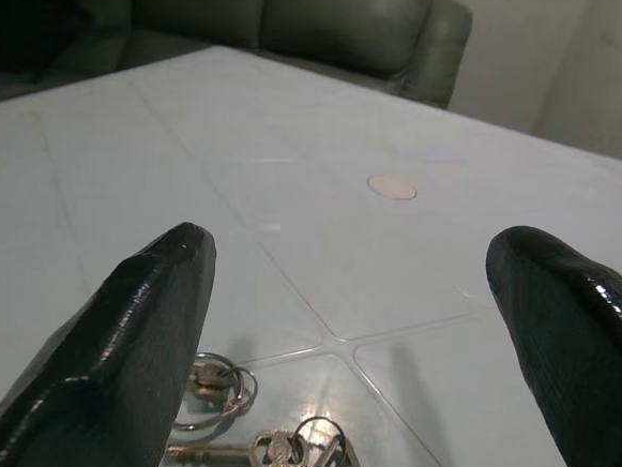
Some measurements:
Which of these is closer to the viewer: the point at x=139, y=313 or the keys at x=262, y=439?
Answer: The point at x=139, y=313
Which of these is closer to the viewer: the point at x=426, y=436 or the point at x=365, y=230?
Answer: The point at x=426, y=436
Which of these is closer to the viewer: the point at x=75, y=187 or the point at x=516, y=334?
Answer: The point at x=516, y=334
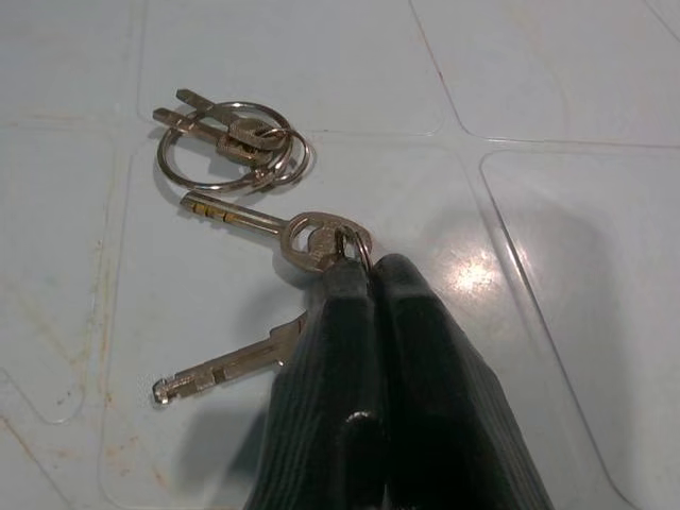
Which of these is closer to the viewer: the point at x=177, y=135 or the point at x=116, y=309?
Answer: The point at x=116, y=309
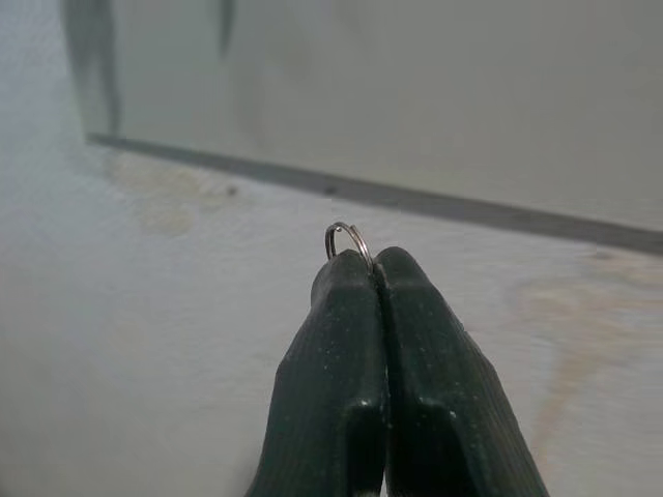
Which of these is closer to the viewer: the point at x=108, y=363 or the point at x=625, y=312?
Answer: The point at x=625, y=312
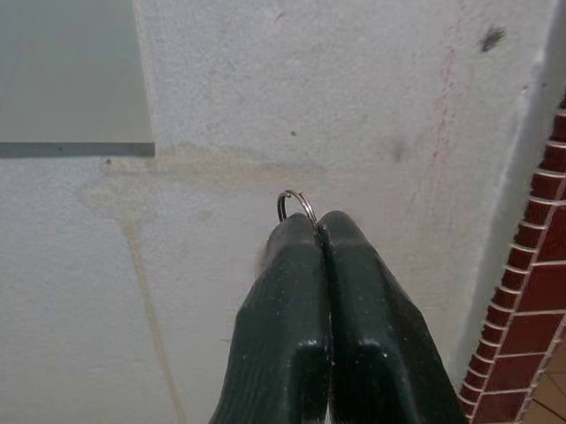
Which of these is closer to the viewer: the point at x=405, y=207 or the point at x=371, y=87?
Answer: The point at x=371, y=87
